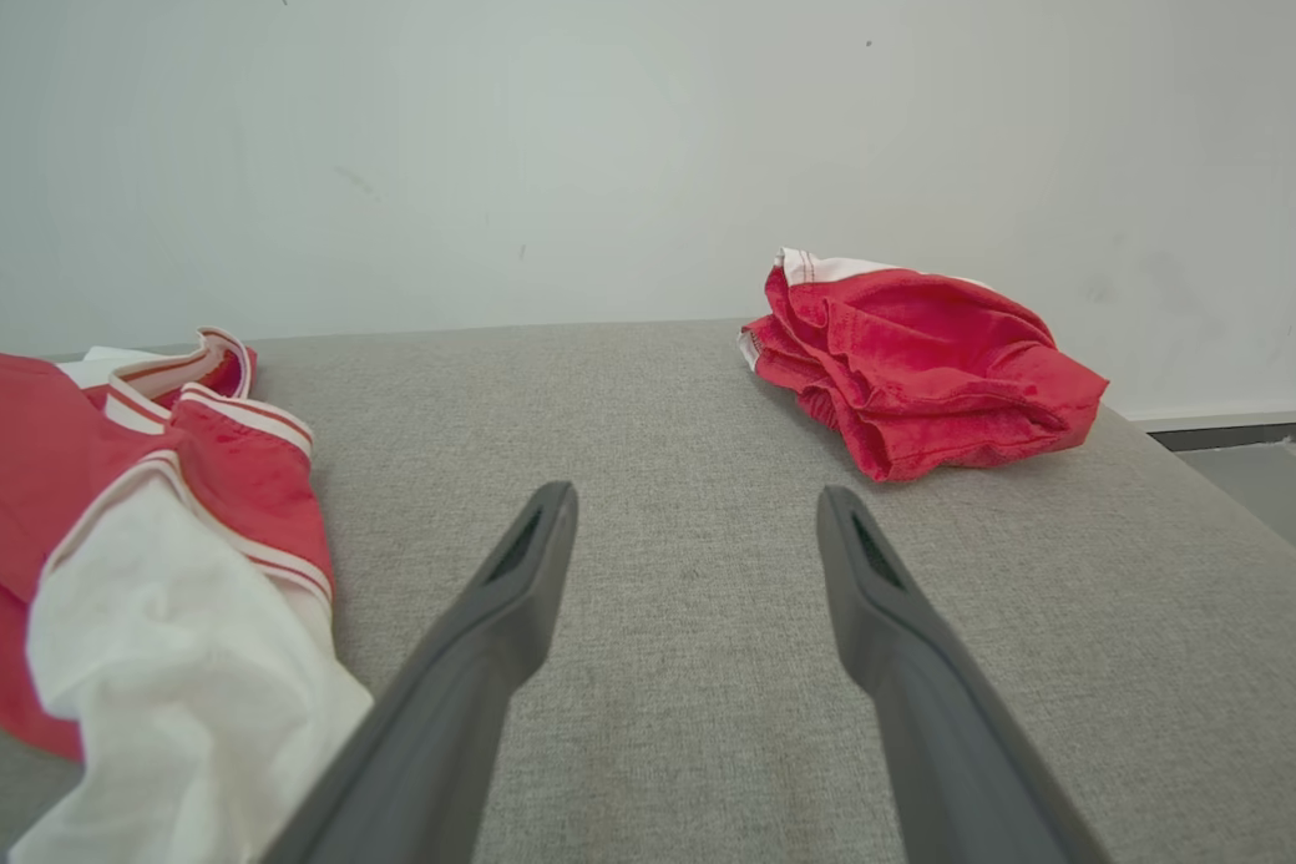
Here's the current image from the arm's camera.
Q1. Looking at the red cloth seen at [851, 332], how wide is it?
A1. approx. 18.6 centimetres

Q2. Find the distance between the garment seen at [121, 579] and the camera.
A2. approx. 15.6 centimetres

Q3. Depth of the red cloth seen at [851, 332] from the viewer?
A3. approx. 32.3 centimetres

